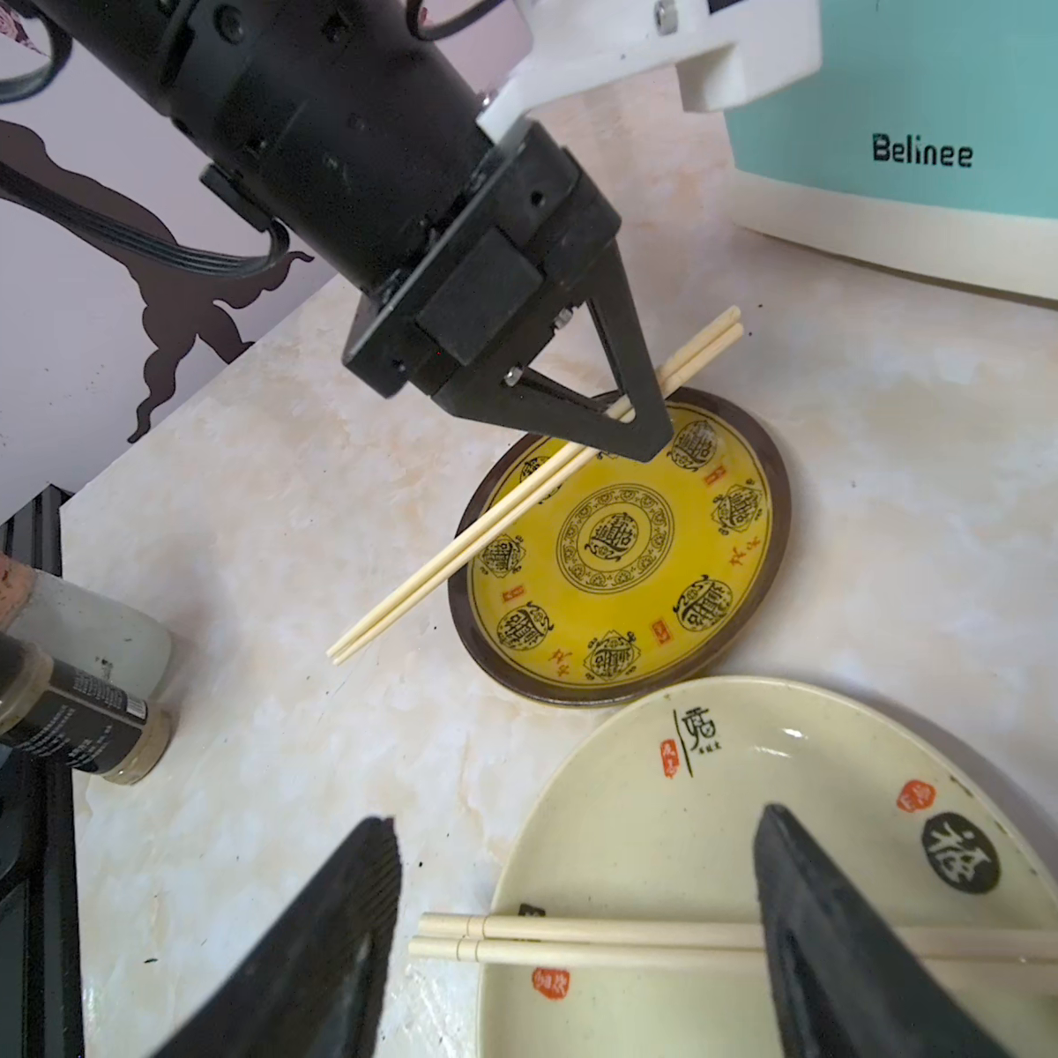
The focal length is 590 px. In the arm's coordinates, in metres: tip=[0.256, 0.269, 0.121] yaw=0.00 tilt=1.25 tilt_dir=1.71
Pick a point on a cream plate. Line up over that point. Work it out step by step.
Cream plate: pixel (802, 761)
Spot straight below the gripper: (695, 946)
Offset right in the picture: about 0.036 m
Offset up in the picture: about 0.044 m
Picture right, in the arm's axes = (cos(yaw), sin(yaw)) = (cos(0.00), sin(0.00)) = (1.000, 0.000)
Picture up, in the arm's axes = (-sin(yaw), cos(yaw)) = (0.000, 1.000)
Move = offset right * picture right + offset up * picture up = 0.036 * (1.000, 0.000) + 0.044 * (0.000, 1.000) = (0.036, 0.044) m
Goal = tip + move = (0.256, 0.269) + (0.036, 0.044) = (0.292, 0.313) m
Length of the move = sqrt(0.036^2 + 0.044^2) = 0.057 m
Lined up before moving (within 0.02 m)? 0.057 >= 0.02, so no
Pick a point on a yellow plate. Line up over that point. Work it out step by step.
Yellow plate: pixel (672, 578)
Spot straight below the gripper: (695, 946)
Offset right in the picture: about 0.003 m
Offset up in the picture: about 0.118 m
Picture right, in the arm's axes = (cos(yaw), sin(yaw)) = (cos(0.00), sin(0.00)) = (1.000, 0.000)
Picture up, in the arm's axes = (-sin(yaw), cos(yaw)) = (0.000, 1.000)
Move = offset right * picture right + offset up * picture up = 0.003 * (1.000, 0.000) + 0.118 * (0.000, 1.000) = (0.003, 0.118) m
Goal = tip + move = (0.256, 0.269) + (0.003, 0.118) = (0.259, 0.387) m
Length of the move = sqrt(0.003^2 + 0.118^2) = 0.118 m
Lined up before moving (within 0.02 m)? 0.118 >= 0.02, so no
